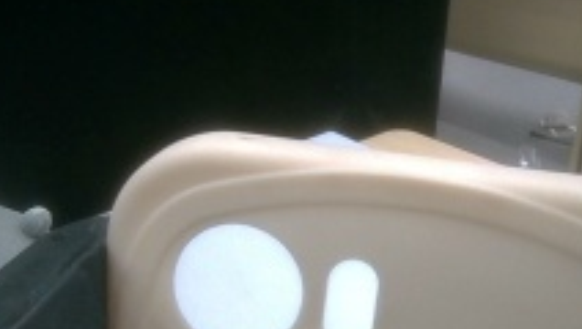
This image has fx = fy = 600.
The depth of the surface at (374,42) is 152 centimetres.
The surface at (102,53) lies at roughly 107 centimetres from the camera.
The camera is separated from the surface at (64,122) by 101 centimetres.
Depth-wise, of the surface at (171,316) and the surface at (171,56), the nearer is the surface at (171,316).
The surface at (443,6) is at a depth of 136 centimetres.
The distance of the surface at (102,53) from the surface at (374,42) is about 71 centimetres.
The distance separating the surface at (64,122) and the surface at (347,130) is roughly 86 centimetres.
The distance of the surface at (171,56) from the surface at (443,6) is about 62 centimetres.
